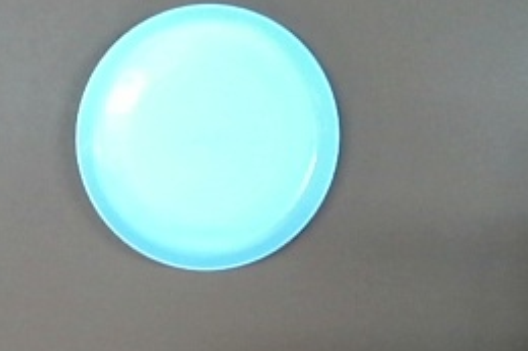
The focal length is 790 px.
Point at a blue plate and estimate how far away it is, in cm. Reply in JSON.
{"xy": [206, 114], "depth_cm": 55.9}
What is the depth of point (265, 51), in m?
0.55
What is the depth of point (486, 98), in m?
0.56
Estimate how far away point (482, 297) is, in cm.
58.3
